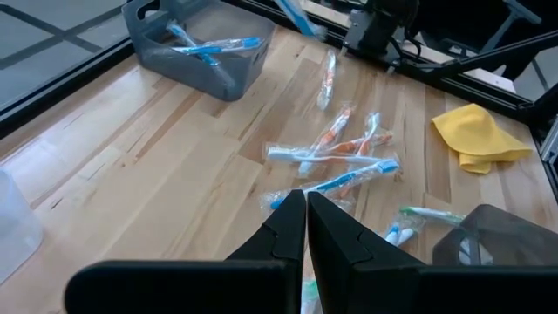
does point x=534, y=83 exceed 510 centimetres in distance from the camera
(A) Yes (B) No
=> B
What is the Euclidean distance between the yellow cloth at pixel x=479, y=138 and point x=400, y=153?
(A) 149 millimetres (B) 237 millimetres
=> A
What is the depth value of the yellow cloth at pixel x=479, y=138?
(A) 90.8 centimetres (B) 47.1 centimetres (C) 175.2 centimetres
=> B
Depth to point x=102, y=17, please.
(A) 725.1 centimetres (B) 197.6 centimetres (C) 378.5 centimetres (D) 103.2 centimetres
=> B
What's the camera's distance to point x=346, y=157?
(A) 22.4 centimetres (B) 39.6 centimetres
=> B
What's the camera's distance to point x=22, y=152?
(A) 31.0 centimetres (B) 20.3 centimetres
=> A
